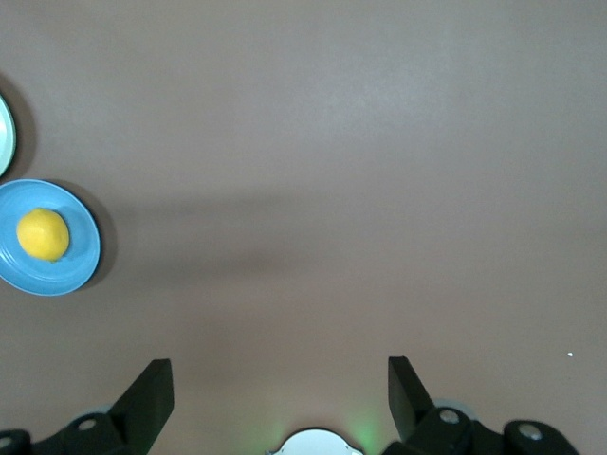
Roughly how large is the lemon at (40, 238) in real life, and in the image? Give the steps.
Real span ~ 7.0 cm
Edges: (27, 252), (61, 218)
Span in pixels = sqrt((61 - 27)**2 + (252 - 218)**2) = 48 px
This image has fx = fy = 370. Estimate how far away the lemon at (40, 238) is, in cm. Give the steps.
Depth = focal length * real span / span in pixels = 370 * 7.0 / 48 = 54.0 cm
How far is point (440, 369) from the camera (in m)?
0.661
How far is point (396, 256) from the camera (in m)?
0.614
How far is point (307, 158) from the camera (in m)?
0.580
